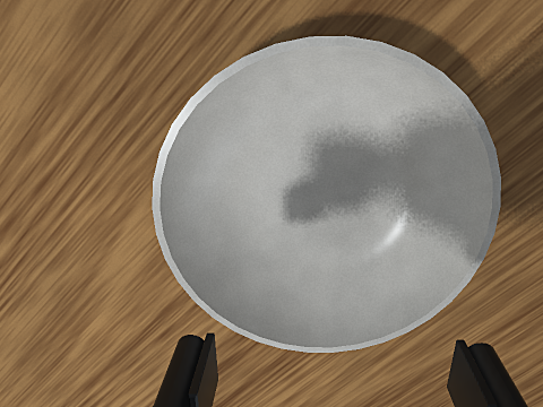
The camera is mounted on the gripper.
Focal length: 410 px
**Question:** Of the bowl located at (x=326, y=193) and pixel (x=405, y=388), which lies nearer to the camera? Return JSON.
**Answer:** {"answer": "bowl located at (x=326, y=193)"}

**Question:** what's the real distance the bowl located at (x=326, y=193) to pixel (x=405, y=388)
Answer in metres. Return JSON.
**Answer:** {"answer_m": 0.130}

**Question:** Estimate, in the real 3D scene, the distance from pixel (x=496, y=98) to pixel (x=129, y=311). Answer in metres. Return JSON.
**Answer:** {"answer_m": 0.200}

